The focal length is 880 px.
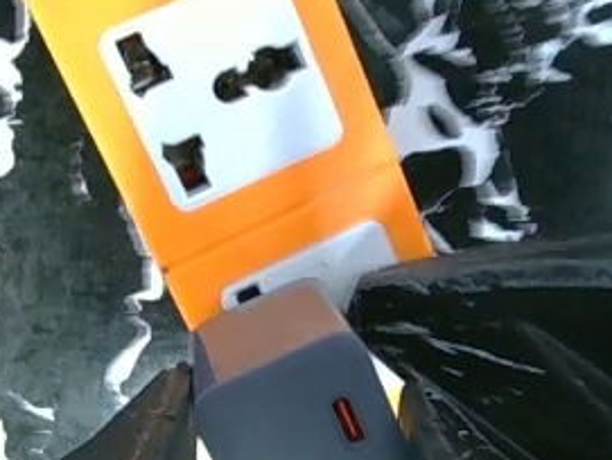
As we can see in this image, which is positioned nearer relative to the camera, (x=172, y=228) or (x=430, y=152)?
(x=172, y=228)

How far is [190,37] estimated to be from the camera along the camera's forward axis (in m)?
0.152

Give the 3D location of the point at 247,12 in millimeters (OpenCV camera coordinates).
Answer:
(-10, -37, 153)

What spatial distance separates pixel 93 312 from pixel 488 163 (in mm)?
94

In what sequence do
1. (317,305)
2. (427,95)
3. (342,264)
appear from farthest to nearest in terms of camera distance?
(427,95) → (342,264) → (317,305)

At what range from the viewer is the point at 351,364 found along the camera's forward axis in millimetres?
130

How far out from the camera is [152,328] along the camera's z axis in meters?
0.193

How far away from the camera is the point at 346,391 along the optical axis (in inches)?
5.12

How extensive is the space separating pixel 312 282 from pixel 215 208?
22 millimetres

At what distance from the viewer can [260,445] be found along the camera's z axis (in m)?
0.129

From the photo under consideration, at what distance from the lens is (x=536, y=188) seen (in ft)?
0.673

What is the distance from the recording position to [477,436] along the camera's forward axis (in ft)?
0.366

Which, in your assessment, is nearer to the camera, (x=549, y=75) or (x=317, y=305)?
(x=317, y=305)

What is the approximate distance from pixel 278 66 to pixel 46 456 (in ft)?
0.334

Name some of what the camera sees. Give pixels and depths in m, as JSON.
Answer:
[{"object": "grey plug", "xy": [296, 404], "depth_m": 0.129}]

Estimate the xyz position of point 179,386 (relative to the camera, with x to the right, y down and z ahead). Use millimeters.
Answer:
(-19, 23, 130)

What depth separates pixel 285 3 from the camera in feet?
0.506

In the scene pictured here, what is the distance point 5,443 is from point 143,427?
0.095m
